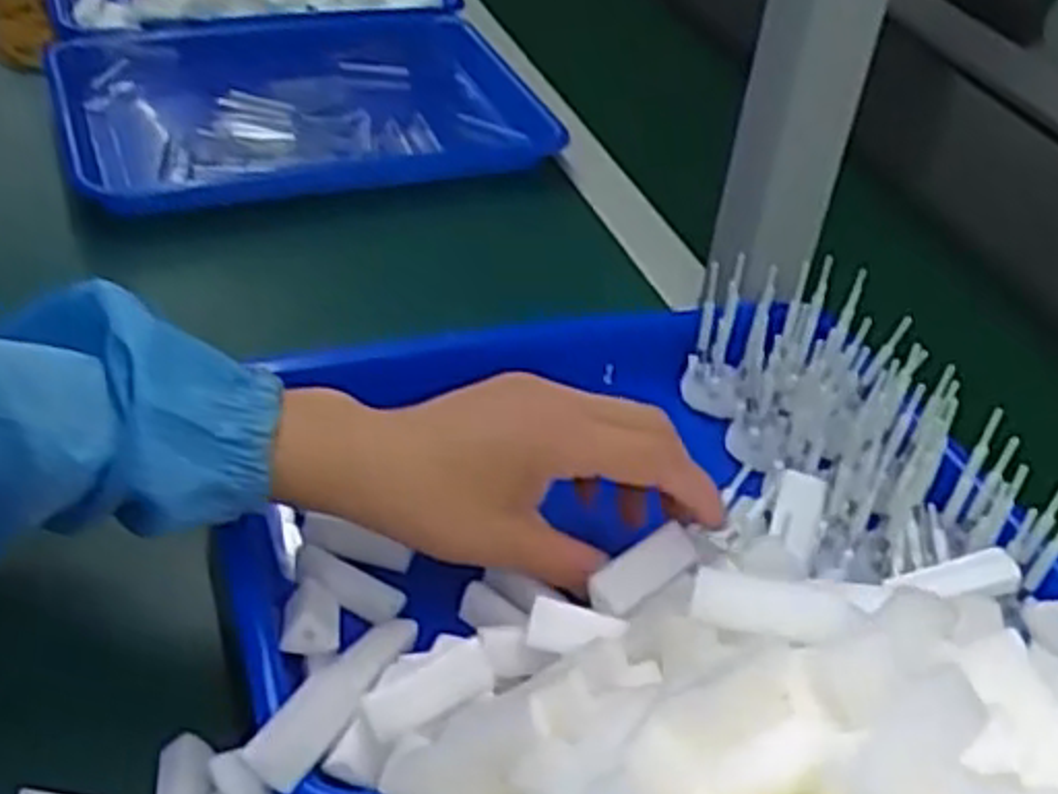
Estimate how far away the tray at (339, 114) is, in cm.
82.3
